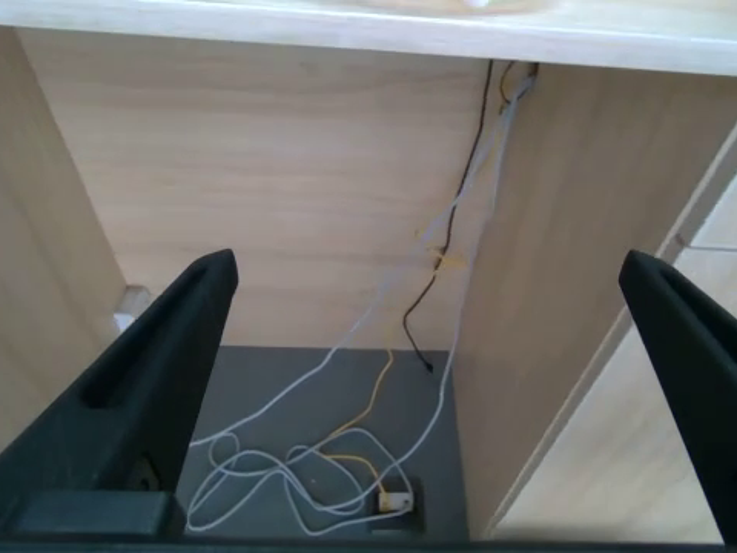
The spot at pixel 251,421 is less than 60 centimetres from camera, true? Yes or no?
no

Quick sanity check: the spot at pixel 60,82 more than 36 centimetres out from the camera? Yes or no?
yes

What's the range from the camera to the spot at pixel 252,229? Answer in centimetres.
about 102.9 centimetres

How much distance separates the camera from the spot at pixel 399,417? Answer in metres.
about 1.171 metres

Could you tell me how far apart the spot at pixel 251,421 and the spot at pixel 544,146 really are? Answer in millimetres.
about 845 millimetres

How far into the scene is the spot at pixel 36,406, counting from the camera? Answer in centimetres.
about 86.7 centimetres

